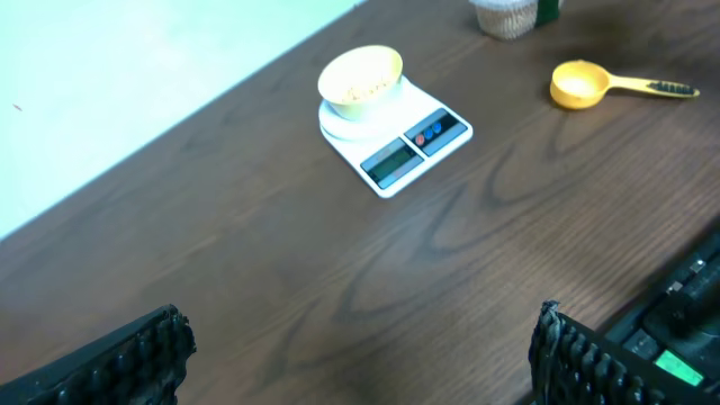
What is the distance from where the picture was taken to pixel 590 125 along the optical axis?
43.8 cm

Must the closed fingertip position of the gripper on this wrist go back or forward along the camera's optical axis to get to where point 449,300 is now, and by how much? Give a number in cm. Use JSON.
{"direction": "forward", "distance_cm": 27.3}

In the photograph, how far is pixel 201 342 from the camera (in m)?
0.426

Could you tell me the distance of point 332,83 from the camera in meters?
0.528

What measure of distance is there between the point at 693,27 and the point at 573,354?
24.21 inches

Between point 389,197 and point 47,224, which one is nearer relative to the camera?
point 389,197

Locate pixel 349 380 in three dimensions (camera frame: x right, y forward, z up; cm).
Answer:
(-1.4, 35.3, -17.2)

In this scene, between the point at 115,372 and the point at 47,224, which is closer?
the point at 115,372

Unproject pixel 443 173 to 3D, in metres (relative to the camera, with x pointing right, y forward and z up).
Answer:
(0.102, 0.463, 0.037)

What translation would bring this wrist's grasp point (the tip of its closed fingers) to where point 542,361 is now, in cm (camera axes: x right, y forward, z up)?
(4.8, -0.1, -0.8)

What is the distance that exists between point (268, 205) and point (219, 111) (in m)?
0.301

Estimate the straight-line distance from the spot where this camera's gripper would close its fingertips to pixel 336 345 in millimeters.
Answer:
304

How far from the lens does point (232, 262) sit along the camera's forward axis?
48.3 cm

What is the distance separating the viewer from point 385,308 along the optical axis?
383 millimetres

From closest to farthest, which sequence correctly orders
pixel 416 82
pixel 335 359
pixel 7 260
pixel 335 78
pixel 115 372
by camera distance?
pixel 115 372
pixel 335 359
pixel 335 78
pixel 416 82
pixel 7 260

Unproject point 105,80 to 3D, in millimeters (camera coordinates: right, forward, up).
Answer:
(-450, 630, 214)

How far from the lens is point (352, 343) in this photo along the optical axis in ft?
1.221

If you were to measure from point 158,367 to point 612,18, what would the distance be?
68.6 cm

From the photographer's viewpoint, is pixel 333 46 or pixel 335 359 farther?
pixel 333 46

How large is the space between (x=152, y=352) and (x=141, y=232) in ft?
1.906

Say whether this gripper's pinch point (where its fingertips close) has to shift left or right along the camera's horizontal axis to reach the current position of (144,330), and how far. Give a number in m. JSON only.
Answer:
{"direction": "left", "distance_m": 0.048}

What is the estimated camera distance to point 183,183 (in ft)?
2.023

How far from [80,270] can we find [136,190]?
15.6 cm

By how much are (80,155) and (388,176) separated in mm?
599

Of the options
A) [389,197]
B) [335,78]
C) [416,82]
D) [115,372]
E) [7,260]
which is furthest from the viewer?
[7,260]

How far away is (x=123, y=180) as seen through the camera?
2.235 feet

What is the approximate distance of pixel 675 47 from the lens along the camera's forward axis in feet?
1.537
